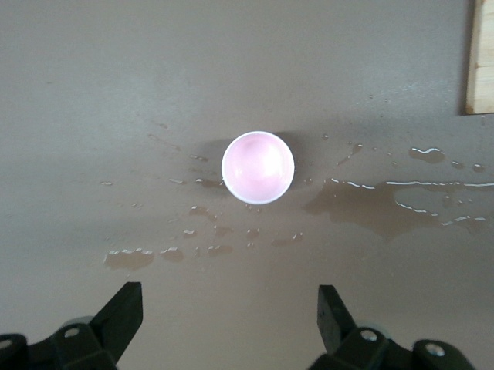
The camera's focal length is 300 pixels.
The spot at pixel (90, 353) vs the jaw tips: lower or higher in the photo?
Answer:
lower
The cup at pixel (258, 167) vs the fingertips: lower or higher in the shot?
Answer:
higher
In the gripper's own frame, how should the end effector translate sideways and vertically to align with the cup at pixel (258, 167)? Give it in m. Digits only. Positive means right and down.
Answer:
0.021, -0.069
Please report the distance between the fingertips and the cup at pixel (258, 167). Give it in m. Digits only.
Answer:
0.247
